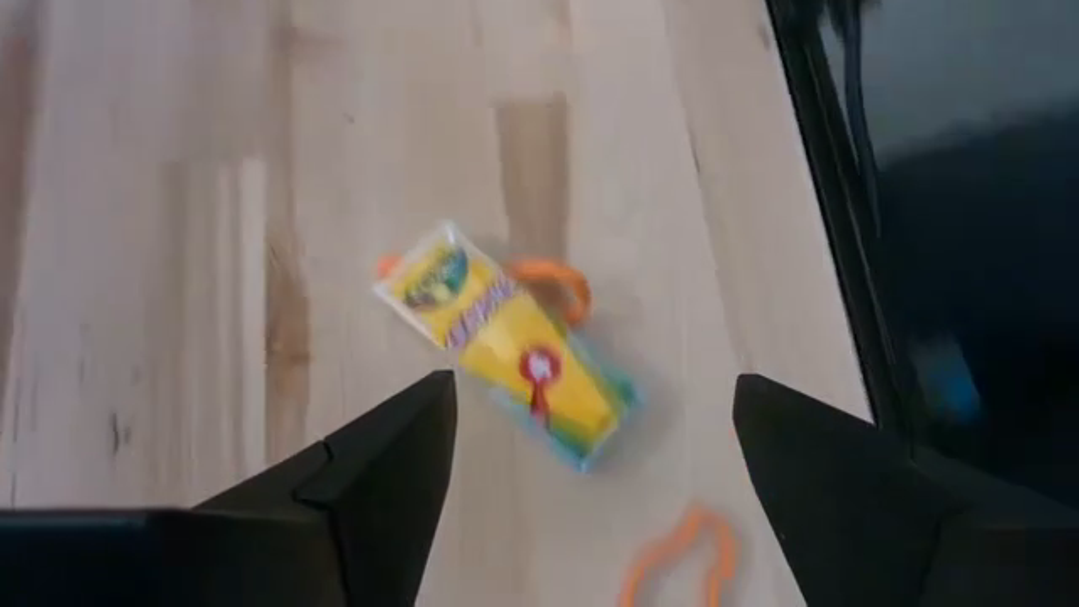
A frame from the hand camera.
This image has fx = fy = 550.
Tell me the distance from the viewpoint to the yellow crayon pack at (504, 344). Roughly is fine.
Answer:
19 centimeters.
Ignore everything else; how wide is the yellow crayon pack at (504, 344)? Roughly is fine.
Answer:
3 centimeters.
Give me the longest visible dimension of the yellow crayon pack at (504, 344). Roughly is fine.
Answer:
10 centimeters.
